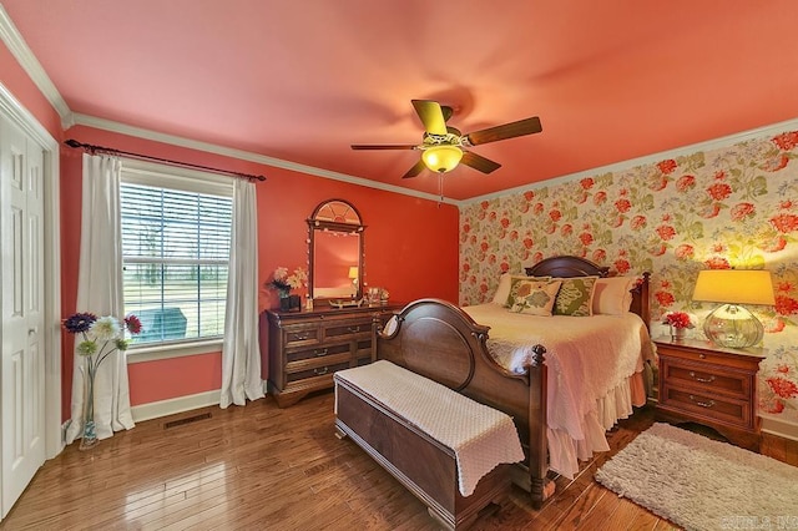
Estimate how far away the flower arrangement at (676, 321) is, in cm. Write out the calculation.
Endpoints: (662, 322), (692, 322)
Physical size: about 27.0 cm
Size in pixels = 692 - 662 = 30 px
Focal length: about 310 px
Depth = focal length * physical size / size in pixels = 310 * 27.0 / 30 = 279.0 cm
